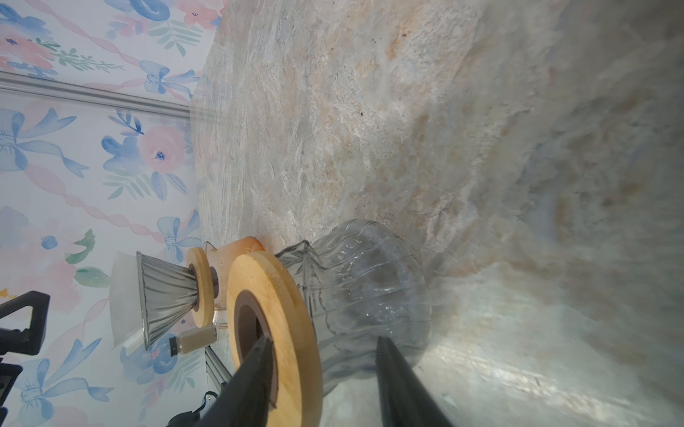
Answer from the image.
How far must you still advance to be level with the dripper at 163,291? 145 mm
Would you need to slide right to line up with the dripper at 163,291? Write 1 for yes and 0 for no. 0
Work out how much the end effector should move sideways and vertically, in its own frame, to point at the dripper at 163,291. left by 178 mm, down by 108 mm
